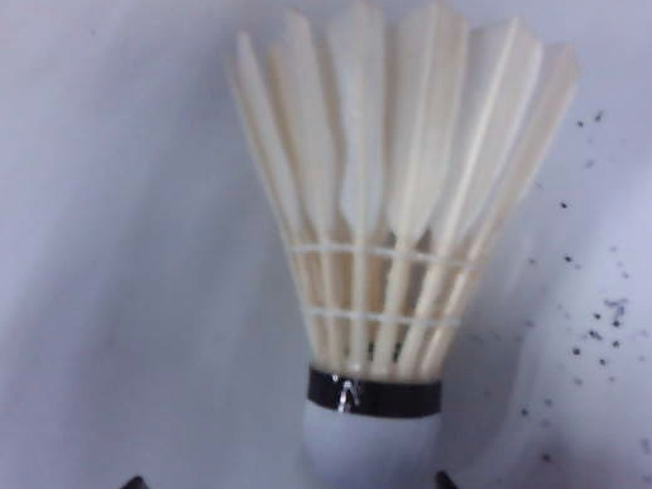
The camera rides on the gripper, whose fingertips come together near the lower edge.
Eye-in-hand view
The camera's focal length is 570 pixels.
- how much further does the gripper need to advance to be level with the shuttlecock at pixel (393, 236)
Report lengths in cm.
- 2.4 cm or so.
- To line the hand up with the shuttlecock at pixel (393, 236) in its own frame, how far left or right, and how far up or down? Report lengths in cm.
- It's 1.6 cm to the right and 3.3 cm up in the gripper's frame.
